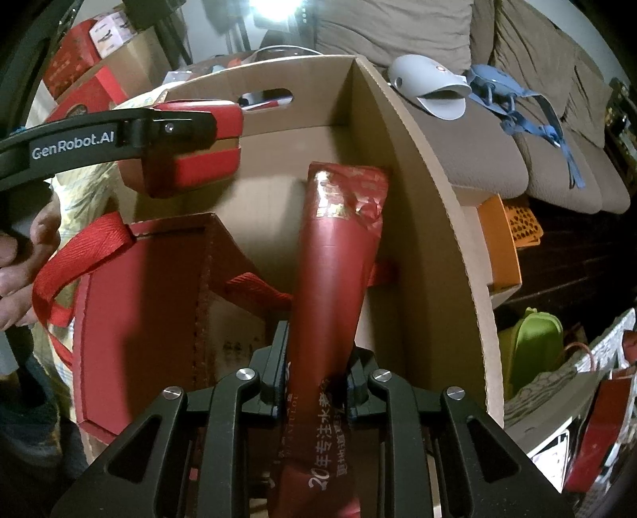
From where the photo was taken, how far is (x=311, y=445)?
0.071m

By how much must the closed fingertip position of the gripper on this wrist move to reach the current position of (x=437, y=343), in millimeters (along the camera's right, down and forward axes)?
(78, 14, 7)

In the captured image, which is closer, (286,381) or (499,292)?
(286,381)

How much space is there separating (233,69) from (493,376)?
0.351 metres

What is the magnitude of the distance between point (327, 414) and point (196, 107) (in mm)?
171

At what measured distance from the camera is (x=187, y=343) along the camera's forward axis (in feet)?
0.292

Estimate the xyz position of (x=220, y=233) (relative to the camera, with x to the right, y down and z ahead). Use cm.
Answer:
(-4.5, -1.5, 11.4)

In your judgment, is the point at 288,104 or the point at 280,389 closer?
the point at 280,389

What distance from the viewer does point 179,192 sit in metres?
0.133

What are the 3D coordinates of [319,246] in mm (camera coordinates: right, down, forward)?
(4, -9, 120)

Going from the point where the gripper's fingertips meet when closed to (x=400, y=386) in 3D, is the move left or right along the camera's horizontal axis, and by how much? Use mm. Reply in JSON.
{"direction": "right", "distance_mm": 28}

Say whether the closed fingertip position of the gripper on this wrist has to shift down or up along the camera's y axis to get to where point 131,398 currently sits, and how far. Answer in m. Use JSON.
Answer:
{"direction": "down", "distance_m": 0.027}

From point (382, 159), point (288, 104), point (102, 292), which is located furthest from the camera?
point (288, 104)

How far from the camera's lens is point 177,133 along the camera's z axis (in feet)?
0.319

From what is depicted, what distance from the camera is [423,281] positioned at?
15.5 cm

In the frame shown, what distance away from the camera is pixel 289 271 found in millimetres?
227

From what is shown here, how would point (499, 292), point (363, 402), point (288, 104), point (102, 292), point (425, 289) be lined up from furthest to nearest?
point (499, 292) > point (288, 104) > point (425, 289) > point (102, 292) > point (363, 402)

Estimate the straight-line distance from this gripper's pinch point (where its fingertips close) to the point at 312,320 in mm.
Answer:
33

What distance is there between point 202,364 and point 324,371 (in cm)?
4.9

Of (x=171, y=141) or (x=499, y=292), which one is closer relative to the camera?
(x=171, y=141)

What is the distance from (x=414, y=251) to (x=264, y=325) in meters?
0.125

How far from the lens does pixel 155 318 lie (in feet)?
0.305

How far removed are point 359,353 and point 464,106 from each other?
675mm

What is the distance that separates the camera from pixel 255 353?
9.5 cm

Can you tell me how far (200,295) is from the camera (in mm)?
96

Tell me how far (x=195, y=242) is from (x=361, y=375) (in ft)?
0.303

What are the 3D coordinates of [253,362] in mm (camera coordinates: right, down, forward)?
(-23, 39, 91)
